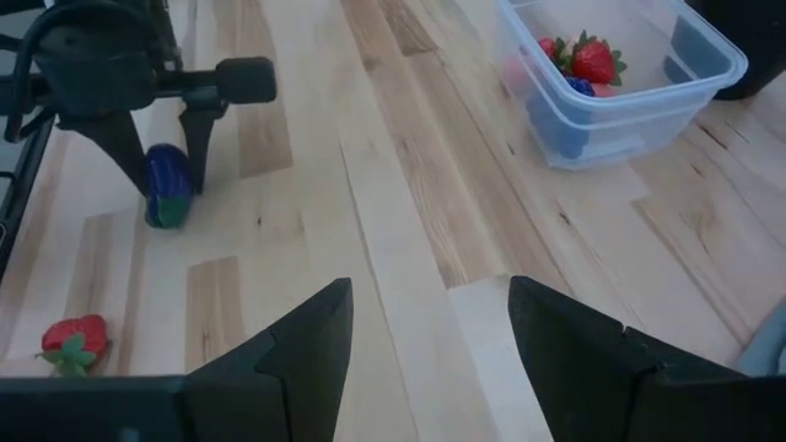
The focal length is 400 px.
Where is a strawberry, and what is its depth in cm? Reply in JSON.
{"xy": [75, 341], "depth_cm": 24.1}
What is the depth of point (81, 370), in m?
0.246
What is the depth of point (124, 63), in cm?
22.2
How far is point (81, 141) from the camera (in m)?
0.384
